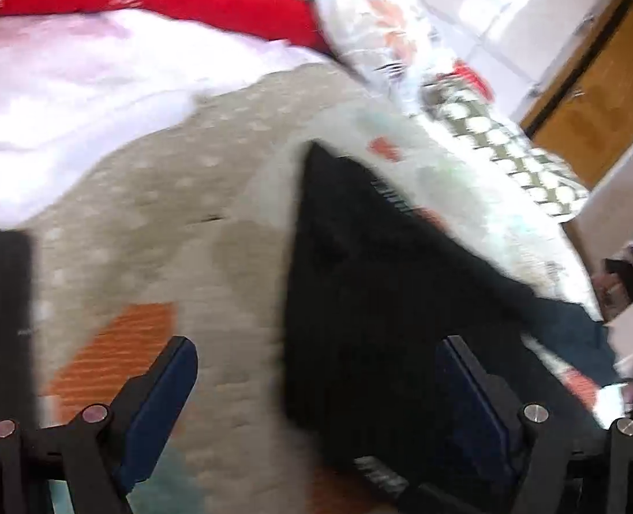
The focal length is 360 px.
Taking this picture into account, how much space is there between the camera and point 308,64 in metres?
0.55

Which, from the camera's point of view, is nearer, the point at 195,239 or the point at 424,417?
the point at 424,417

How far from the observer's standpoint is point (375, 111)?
0.52 meters

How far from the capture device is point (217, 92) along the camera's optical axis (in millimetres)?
368

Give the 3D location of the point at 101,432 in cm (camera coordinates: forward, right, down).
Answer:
(6.4, -5.0, 4.1)

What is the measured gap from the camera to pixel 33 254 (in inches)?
6.68

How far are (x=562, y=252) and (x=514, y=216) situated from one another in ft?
0.48

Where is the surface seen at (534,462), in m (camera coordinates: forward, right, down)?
(0.054, 0.044, 0.043)

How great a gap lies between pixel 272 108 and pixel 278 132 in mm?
48

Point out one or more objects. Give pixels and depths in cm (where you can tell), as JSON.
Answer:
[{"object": "floral pillow", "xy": [379, 22], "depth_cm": 53.8}, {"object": "quilt", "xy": [171, 223], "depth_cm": 23.4}, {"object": "wooden door", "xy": [616, 97]}]

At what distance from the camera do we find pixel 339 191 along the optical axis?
12.35 inches

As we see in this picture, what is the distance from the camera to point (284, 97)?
41.5 centimetres

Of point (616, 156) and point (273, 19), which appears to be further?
point (616, 156)

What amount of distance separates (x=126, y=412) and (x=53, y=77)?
39.0 cm

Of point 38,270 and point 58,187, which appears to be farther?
point 58,187

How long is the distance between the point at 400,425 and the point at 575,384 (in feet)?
1.03

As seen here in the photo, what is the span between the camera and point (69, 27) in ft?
1.14

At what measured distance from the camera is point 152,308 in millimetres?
191
